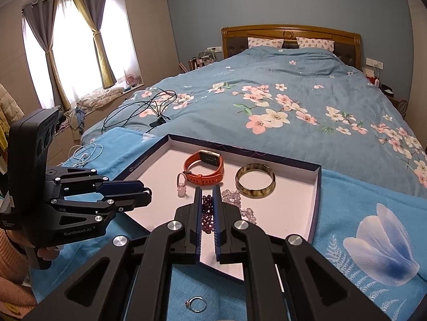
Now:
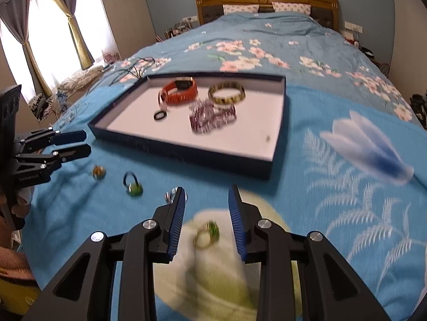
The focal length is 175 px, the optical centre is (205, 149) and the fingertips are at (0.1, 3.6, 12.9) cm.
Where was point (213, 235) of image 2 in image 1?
out of view
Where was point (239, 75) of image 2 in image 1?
[271, 157]
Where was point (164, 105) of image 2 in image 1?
[186, 187]
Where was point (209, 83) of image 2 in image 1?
[237, 159]
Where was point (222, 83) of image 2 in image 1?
[251, 164]
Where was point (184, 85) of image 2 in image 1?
[210, 160]
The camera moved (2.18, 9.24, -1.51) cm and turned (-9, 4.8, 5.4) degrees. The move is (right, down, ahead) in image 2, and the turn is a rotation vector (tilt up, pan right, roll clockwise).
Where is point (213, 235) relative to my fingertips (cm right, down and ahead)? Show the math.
Match in image 1: out of view, so can't triangulate
Estimated depth: about 13.4 cm
Right of the camera: about 0.6 cm
Down from the camera: about 7.3 cm
From the fingertips = (right, down, depth) - fingertips = (0.6, 7.3, 13.4) - (0.1, 3.6, 12.9) = (0.5, 3.7, 0.5) cm
Between the fingers? no
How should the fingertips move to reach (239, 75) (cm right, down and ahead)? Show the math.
Match in image 1: (271, 157)
Lens distortion: too large to triangulate
Estimated depth: about 28.4 cm
Right of the camera: about 5.9 cm
Down from the camera: about -12.8 cm
From the fingertips = (right, down, depth) - fingertips = (5.9, -12.8, 28.4) - (0.1, 3.6, 12.9) = (5.8, -16.4, 15.5) cm
Between the fingers? no
